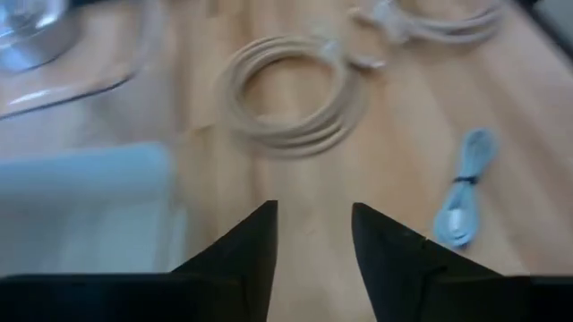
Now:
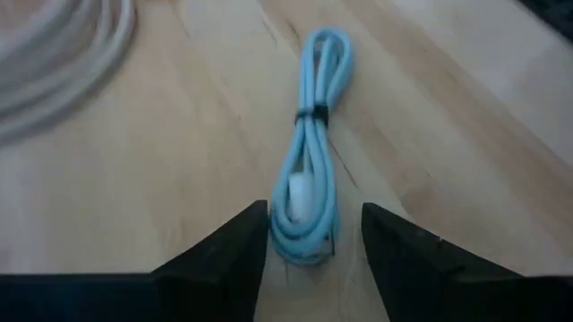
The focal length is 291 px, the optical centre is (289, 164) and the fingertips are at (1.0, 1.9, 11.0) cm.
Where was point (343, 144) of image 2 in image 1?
[479, 201]
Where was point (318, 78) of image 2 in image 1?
[471, 159]
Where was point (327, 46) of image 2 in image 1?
[477, 141]
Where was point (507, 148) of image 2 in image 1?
out of view
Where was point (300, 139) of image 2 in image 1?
[457, 194]
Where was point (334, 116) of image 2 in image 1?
[476, 184]
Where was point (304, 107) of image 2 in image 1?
[462, 176]
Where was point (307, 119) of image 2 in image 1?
[463, 183]
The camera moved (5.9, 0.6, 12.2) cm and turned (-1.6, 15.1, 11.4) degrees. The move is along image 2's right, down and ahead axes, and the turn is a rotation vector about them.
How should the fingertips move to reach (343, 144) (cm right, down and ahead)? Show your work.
In image 1: (479, 201)
Lens distortion: too large to triangulate
Depth by eye ~ 11.7 cm
Right of the camera = (x - centre x) * depth / focal length = (343 - 289) * 11.7 / 291 = 2.2 cm
Down from the camera = (y - centre y) * depth / focal length = (144 - 164) * 11.7 / 291 = -0.8 cm
From the fingertips = (right, down, depth) - fingertips = (2.2, -0.8, 11.7) - (1.0, 1.9, 11.0) = (1.2, -2.7, 0.7) cm
Would the fingertips close on that exact spot? no
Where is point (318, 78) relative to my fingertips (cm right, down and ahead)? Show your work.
In image 1: (471, 159)
Lens distortion: small
Corrected for the turn = (471, 159) rotated by (1.6, -15.1, -11.4) degrees = (374, 127)
Disparity in x = 374 - 318 = 56 px
Pixels from centre = 374 - 289 = 85 px
Depth = (focal length * move right - pixels from centre * move ahead) / disparity = (291 * 5.9 - 85 * 12.2) / 56 = (1716.9 - 1037) / 56 = 679.9 / 56 = 12.1 cm
Right of the camera = (x - centre x) * depth / focal length = (318 - 289) * 12.1 / 291 = 1.2 cm
Down from the camera = (y - centre y) * depth / focal length = (78 - 164) * 12.1 / 291 = -3.6 cm
From the fingertips = (right, down, depth) - fingertips = (1.2, -3.6, 12.1) - (1.0, 1.9, 11.0) = (0.2, -5.5, 1.1) cm
Would the fingertips close on that exact spot? no
